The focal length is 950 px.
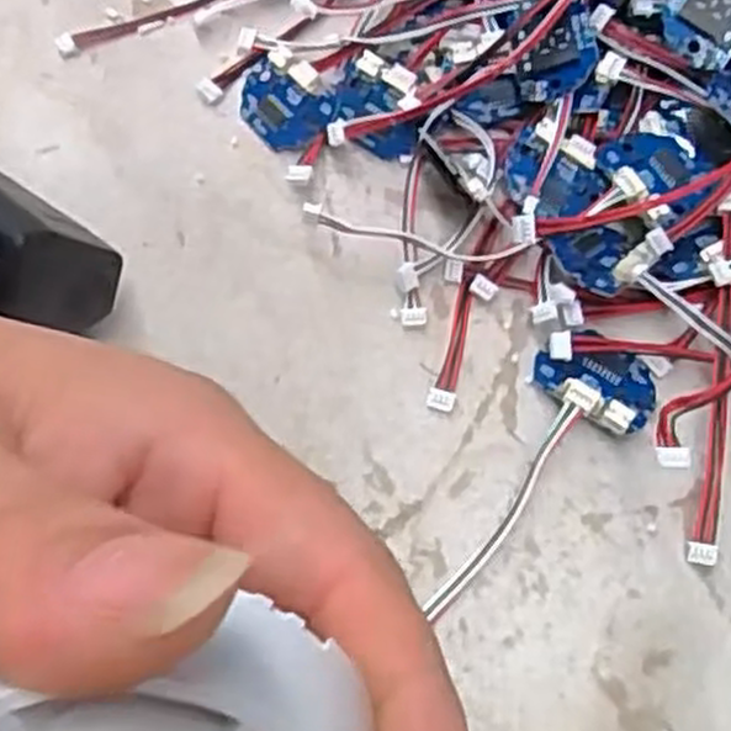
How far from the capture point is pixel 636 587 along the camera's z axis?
0.20m

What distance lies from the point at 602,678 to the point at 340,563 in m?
0.09

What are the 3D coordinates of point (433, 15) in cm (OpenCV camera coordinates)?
(1.9, -9.6, 25.4)

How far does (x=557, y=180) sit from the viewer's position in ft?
0.79

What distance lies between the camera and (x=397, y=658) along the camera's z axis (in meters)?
0.13

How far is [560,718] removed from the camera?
194 millimetres

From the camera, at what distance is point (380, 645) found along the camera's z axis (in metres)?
0.13

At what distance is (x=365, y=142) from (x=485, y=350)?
0.07 m

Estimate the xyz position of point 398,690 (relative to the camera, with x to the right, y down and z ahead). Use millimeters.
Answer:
(5, 41, 125)

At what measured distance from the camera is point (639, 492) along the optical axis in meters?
0.21

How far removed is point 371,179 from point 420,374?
5.8 centimetres

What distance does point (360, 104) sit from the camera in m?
0.25

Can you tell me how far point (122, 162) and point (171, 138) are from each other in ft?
0.05

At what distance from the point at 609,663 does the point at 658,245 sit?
0.320ft

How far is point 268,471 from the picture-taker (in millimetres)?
137

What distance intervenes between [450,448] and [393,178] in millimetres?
77

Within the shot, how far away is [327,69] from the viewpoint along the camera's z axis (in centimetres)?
25.2

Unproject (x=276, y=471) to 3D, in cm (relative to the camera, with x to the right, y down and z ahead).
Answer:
(-1.2, 1.5, 13.7)
